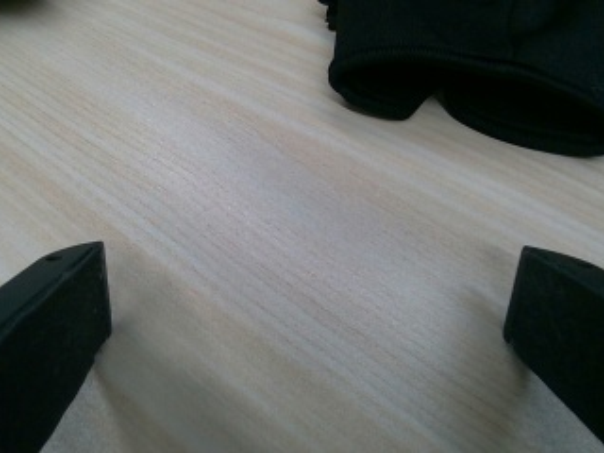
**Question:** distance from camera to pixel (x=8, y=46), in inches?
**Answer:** Roughly 5.2 inches from the viewpoint.

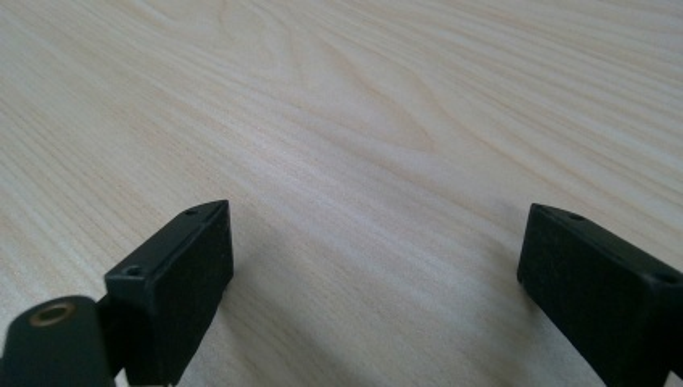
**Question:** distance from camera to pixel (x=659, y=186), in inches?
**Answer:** Roughly 4.5 inches from the viewpoint.

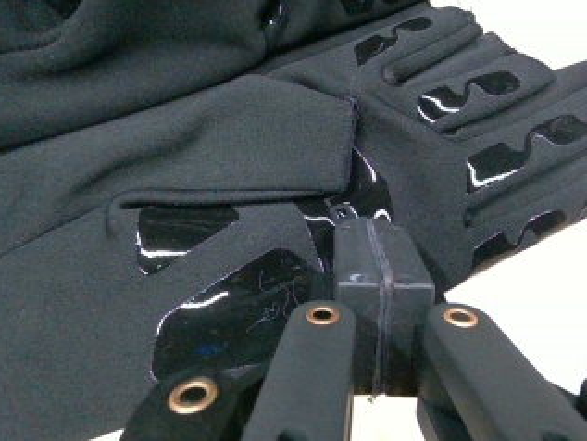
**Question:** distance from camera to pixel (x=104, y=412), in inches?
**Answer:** Roughly 4.1 inches from the viewpoint.

